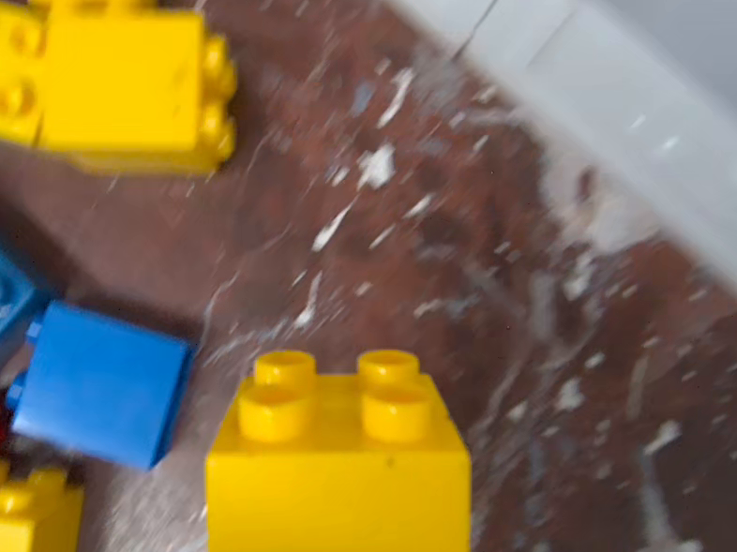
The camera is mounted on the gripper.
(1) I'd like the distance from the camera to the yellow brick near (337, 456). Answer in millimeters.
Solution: Somewhere near 75 mm.
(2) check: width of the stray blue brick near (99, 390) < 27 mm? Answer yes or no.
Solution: No
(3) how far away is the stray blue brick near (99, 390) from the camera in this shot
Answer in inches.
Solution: About 6.5 in.
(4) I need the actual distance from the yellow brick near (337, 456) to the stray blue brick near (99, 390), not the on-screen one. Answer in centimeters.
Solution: roughly 11.0 cm
